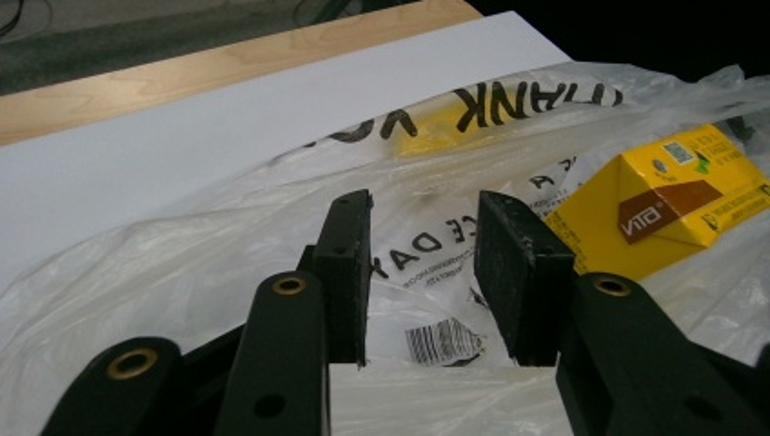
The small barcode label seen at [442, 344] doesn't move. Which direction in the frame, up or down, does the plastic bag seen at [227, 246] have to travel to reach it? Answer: Down.
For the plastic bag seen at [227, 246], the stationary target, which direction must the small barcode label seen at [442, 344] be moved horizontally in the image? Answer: Left.
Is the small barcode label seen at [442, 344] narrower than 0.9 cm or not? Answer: Nope.
